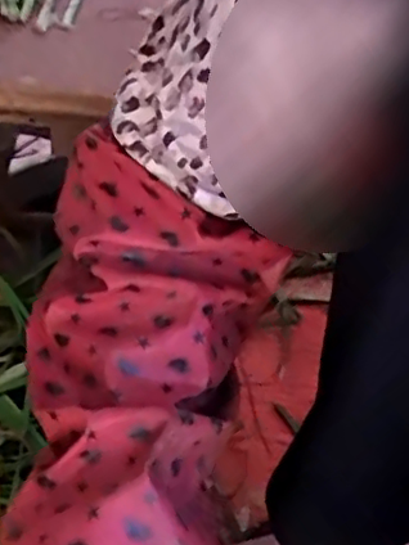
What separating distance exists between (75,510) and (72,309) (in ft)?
0.314

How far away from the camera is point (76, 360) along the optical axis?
33.7cm

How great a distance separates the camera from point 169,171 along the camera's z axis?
0.339 metres

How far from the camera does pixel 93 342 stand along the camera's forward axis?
1.090 feet

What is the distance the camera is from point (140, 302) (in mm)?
337

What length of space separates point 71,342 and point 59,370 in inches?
0.76

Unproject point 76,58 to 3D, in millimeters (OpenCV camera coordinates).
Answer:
(-94, -154, 551)

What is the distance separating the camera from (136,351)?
32.8 centimetres

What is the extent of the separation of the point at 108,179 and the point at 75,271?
0.056 meters

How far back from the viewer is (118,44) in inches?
23.11

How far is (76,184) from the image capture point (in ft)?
1.186

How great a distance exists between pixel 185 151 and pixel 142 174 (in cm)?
2.2

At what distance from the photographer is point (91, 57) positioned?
1.839 ft

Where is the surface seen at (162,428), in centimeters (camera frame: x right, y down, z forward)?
(-1.8, 6.5, 30.4)

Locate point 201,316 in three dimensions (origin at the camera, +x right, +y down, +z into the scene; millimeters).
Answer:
(-2, 20, 335)

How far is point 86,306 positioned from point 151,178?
6.5 cm

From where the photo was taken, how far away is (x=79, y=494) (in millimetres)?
306
